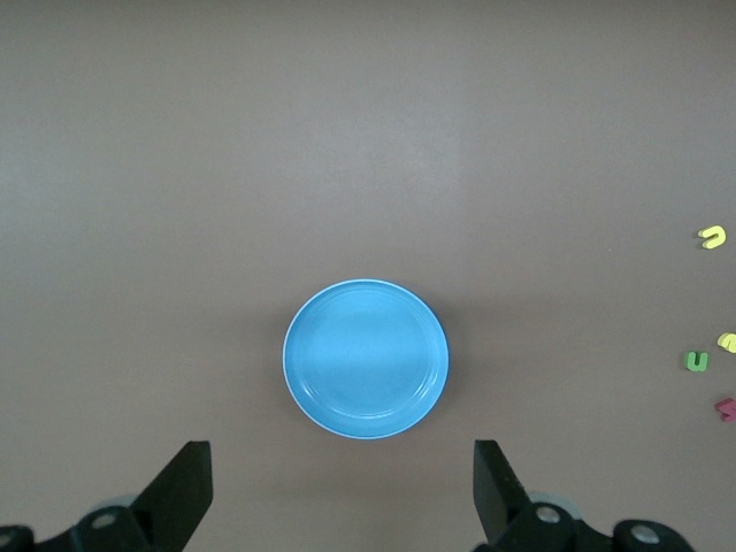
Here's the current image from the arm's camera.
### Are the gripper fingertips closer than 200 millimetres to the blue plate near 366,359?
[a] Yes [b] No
[b] No

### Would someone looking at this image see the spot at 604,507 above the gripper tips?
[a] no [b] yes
[a] no

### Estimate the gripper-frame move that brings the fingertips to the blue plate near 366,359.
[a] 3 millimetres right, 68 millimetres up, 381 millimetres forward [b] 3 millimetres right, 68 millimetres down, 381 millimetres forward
[b] 3 millimetres right, 68 millimetres down, 381 millimetres forward

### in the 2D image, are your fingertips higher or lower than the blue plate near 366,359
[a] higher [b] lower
[b] lower

